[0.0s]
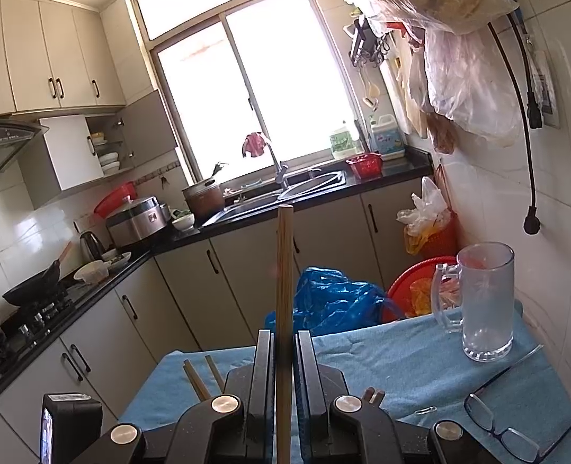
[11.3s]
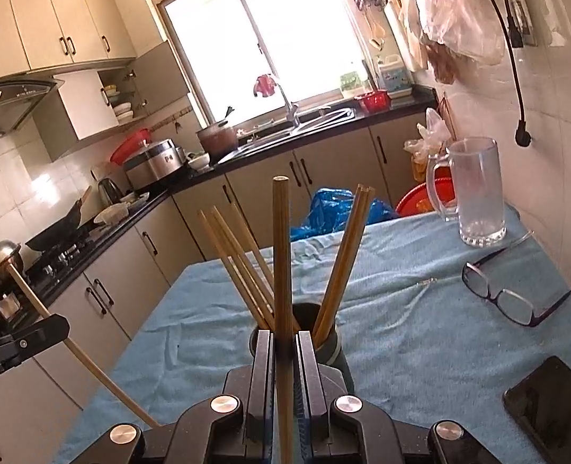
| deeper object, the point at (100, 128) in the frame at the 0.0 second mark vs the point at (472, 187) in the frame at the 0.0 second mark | the point at (100, 128) in the frame at the 0.0 second mark |
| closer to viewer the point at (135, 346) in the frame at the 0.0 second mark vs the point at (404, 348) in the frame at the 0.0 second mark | the point at (404, 348) in the frame at the 0.0 second mark |
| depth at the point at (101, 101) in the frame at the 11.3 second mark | 1.6 m |
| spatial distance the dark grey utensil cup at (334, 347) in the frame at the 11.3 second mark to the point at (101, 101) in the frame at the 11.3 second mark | 2.0 m |
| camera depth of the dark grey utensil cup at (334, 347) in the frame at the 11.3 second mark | 0.3 m |
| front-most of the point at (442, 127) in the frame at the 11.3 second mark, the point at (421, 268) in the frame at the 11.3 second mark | the point at (421, 268) in the frame at the 11.3 second mark |
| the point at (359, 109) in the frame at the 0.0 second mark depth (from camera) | 1.7 m |
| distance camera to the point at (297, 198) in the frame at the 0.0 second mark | 1.5 m |
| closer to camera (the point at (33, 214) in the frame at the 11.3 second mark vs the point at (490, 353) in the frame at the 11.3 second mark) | the point at (490, 353) in the frame at the 11.3 second mark |
